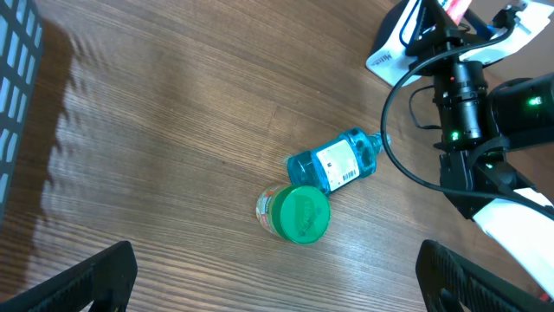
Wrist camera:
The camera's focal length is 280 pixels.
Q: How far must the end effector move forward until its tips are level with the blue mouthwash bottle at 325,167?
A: Still 0.272 m.
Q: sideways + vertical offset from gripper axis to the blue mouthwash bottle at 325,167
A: Move 0.067 m right and 0.113 m down.
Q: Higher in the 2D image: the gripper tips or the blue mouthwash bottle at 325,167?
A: The blue mouthwash bottle at 325,167 is higher in the 2D image.
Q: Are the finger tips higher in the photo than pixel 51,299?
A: Yes.
